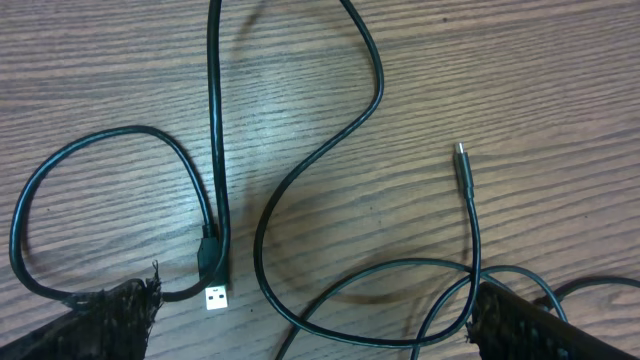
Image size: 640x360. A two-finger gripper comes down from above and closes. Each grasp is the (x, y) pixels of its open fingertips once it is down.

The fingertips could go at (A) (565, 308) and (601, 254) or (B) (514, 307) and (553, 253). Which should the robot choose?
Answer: B

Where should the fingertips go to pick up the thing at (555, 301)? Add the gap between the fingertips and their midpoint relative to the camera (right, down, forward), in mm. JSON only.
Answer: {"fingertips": [[522, 298], [545, 263]], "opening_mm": 29, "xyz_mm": [148, 70, 219]}

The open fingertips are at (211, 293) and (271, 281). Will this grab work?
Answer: No

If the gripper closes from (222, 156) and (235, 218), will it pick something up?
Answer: No

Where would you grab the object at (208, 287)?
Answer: [[200, 209], [257, 225]]

